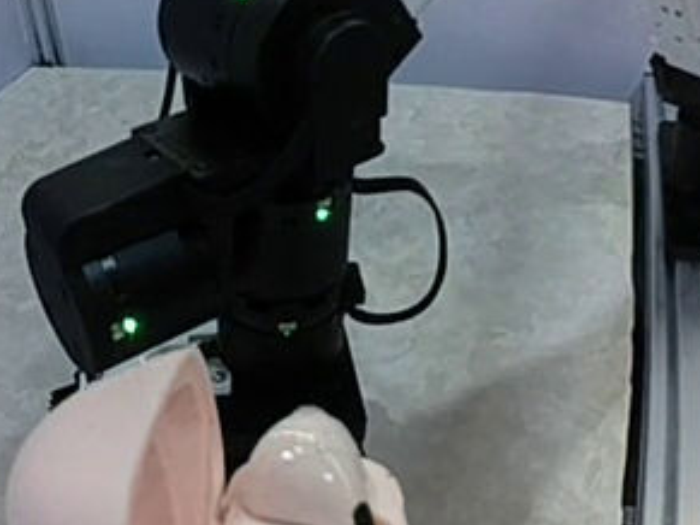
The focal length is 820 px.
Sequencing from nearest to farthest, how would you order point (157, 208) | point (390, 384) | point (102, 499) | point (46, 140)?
point (102, 499), point (157, 208), point (390, 384), point (46, 140)

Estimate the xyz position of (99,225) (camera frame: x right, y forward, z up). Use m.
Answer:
(-0.080, 0.254, 0.011)

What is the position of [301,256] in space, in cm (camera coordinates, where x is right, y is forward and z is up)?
(-1.8, 30.6, 0.2)

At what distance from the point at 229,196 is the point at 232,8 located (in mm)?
62

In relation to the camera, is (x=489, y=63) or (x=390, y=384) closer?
(x=390, y=384)

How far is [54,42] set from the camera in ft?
3.273

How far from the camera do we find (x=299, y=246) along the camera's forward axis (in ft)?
0.994

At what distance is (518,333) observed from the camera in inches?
20.76

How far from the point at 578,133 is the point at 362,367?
1.130ft

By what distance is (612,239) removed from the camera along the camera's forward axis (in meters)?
0.597

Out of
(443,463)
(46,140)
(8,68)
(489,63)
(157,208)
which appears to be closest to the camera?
(157,208)

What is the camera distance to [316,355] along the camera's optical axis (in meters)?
0.344

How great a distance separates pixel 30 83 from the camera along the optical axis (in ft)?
2.958

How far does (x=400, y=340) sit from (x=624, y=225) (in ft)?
0.699

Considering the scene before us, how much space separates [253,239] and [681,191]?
431 millimetres

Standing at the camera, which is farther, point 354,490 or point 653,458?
point 653,458

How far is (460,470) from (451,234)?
220mm

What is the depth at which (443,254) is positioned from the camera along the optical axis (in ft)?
1.953

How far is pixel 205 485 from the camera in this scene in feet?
0.276

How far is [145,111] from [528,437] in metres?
0.539

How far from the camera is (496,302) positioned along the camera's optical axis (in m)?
0.552

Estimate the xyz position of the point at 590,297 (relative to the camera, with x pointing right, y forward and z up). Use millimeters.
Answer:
(165, 548, -25)

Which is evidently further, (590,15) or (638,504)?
(590,15)
